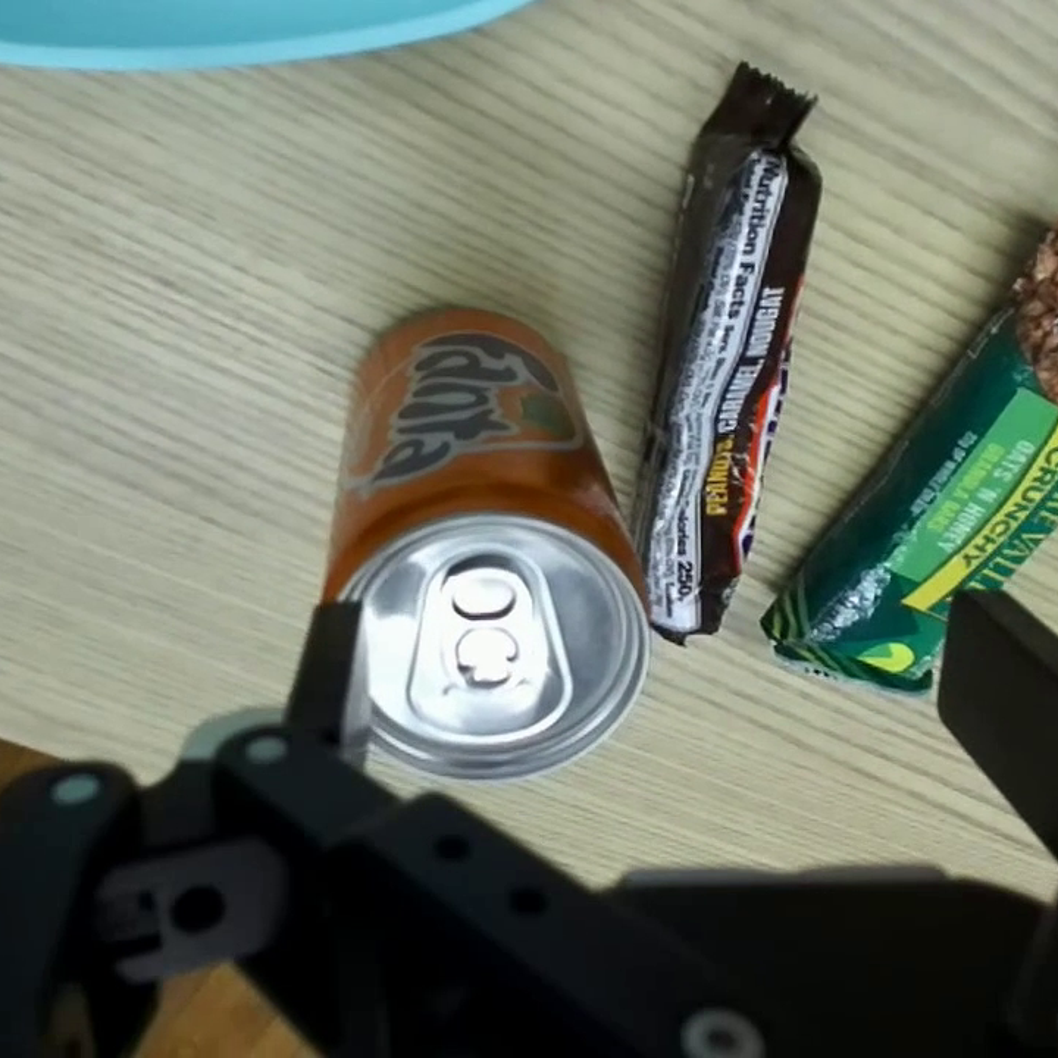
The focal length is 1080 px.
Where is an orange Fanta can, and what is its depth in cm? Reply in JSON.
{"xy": [460, 428], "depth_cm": 19.4}
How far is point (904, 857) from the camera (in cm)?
34.5
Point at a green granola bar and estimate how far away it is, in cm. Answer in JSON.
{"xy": [1004, 456], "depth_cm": 25.1}
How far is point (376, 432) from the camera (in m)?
0.21
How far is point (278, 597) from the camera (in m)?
0.29
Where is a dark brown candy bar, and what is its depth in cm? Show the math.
Location: (732, 369)
Endpoints: (673, 640), (772, 77)
Apparent size = sqrt((772 - 673)^2 + (640 - 77)^2) = 572 px
Actual size ≈ 12.9 cm
Depth = focal length * actual size / apparent size = 1080 * 12.9 / 572 = 24.4 cm
